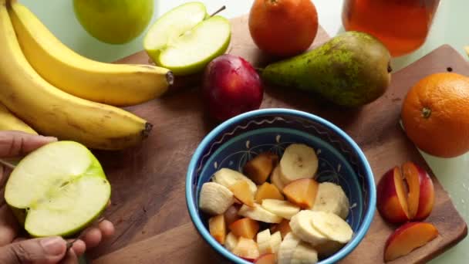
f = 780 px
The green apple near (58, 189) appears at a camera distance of 24 inches.
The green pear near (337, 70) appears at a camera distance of 27 inches.
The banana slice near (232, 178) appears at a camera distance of 25 inches.
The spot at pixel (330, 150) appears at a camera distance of 25 inches.
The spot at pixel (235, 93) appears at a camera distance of 27 inches.
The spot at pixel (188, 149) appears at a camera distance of 27 inches.
